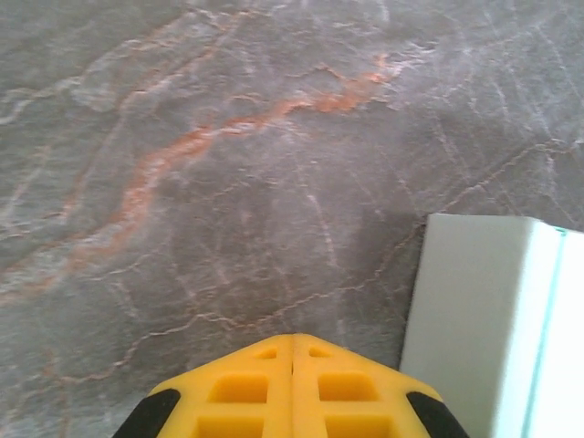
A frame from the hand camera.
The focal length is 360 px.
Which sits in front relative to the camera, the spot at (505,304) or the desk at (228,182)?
The spot at (505,304), it seems.
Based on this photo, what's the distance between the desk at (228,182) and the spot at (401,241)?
It's about 5.4 cm.
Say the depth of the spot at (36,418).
It's roughly 9.1 cm from the lens.
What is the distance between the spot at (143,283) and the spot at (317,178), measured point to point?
It's about 5.5 cm.
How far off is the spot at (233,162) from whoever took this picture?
Estimated at 9.8 cm.
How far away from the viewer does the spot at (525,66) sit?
Its depth is about 11.4 cm.
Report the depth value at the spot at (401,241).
About 10.8 cm from the camera.
